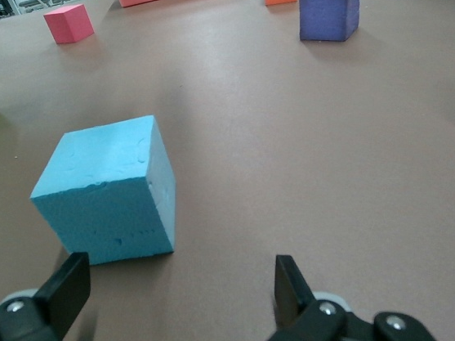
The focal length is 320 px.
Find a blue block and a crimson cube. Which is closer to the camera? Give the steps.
Blue block: at (103, 191), depth ≈ 15.8 cm
Crimson cube: at (69, 22), depth ≈ 64.3 cm
Compare the depths: 15.8 < 64.3
Closer to the camera: blue block
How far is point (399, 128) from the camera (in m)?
0.241
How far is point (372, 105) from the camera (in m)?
0.274
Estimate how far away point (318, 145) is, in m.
0.243
